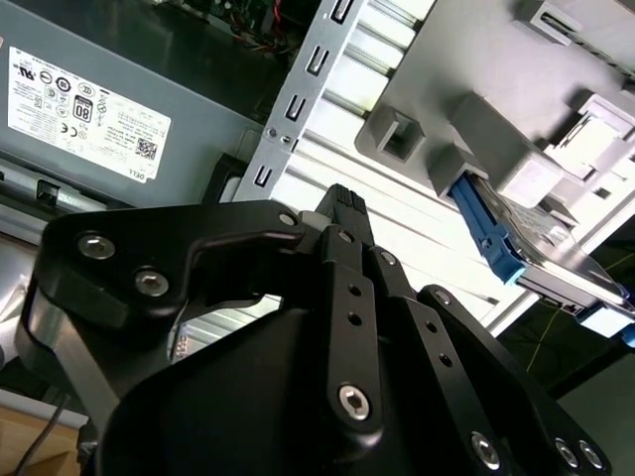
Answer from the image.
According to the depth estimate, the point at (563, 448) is 8 centimetres from the camera.
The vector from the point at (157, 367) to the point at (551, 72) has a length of 36 centimetres.
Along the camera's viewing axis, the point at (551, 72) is 31 centimetres out.
